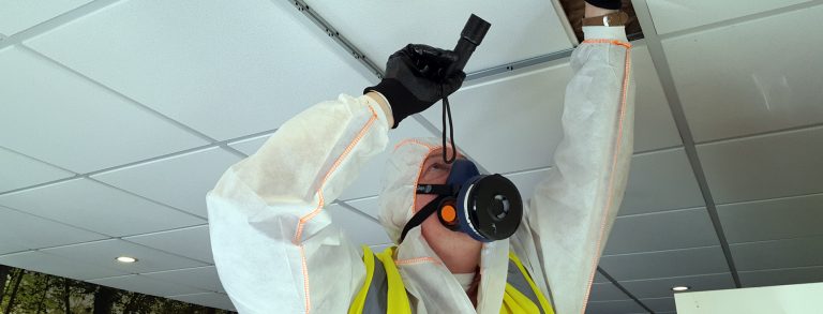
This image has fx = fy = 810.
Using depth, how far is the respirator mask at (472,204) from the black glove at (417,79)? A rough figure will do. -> around 19 cm
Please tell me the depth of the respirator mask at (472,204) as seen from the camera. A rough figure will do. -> around 115 cm
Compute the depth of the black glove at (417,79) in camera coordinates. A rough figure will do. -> around 110 cm
